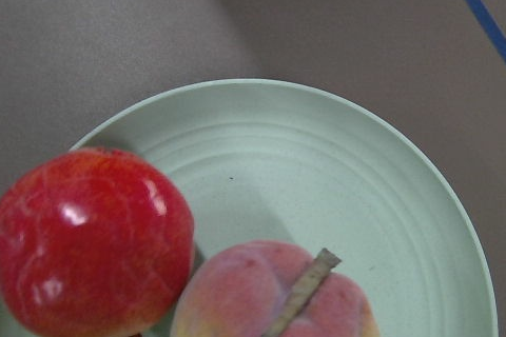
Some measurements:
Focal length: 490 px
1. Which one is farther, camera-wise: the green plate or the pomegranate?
the green plate
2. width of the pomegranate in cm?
7.5cm
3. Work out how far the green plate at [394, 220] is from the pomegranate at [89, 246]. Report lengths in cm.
15.4cm
